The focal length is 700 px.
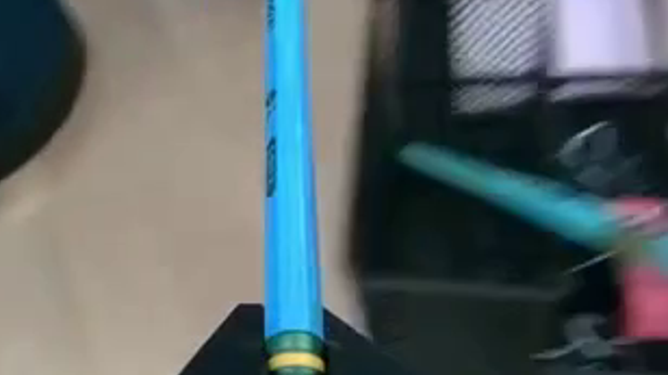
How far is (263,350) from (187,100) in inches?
11.16

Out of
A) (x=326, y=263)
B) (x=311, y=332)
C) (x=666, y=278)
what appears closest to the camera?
(x=311, y=332)

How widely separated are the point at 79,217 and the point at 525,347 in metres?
0.207

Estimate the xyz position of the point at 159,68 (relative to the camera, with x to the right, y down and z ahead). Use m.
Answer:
(-0.094, -0.064, 0.369)

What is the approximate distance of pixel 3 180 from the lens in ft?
1.138

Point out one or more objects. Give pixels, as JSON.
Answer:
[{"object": "pencil", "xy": [287, 185]}]

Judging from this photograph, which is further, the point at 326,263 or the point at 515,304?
the point at 326,263

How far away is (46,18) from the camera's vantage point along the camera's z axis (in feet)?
1.197

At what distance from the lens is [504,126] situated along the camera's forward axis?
312mm

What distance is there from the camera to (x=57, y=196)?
1.102 ft

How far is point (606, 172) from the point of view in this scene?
290 millimetres

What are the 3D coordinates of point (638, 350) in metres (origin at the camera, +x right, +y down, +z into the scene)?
(0.099, 0.054, 0.250)

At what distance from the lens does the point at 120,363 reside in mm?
286

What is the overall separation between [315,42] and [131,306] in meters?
0.160

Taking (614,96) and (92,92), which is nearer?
(614,96)

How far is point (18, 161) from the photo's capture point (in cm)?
34.6

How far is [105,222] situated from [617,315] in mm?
217

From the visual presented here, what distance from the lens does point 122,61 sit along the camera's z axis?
375mm
